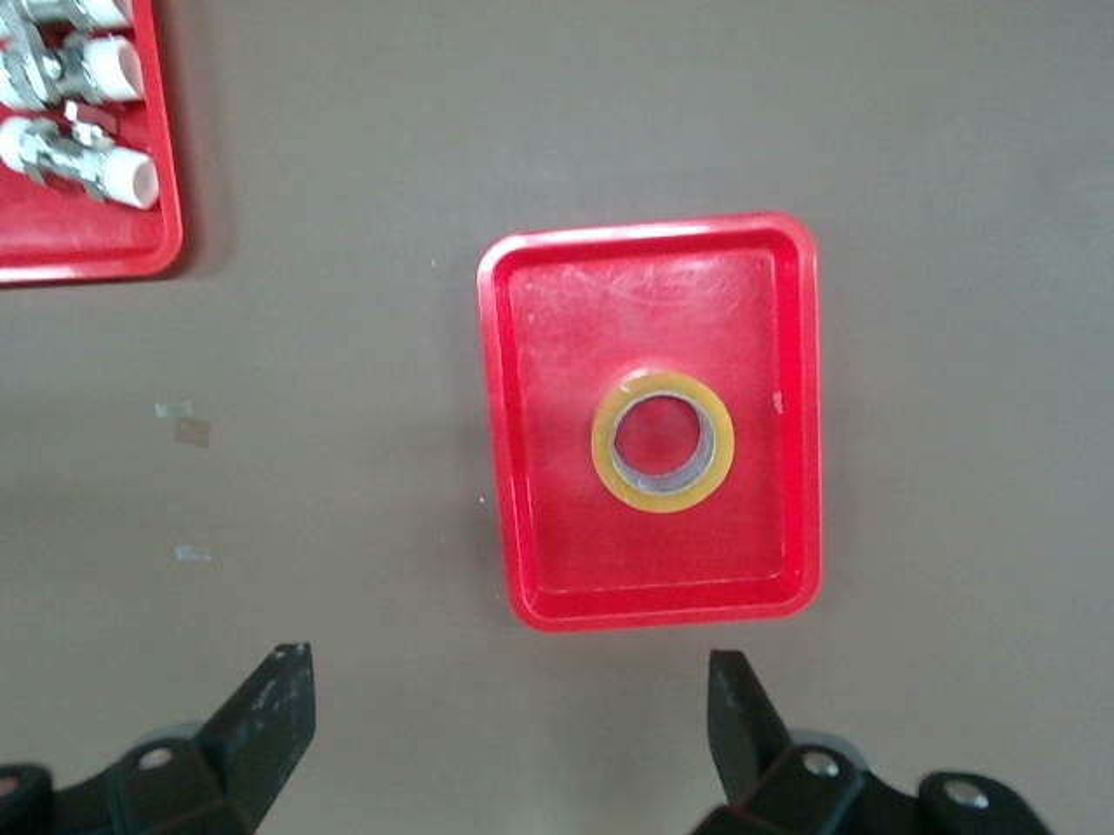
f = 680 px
For my lab report, what is the width of the tape at x=683, y=487?
109 millimetres

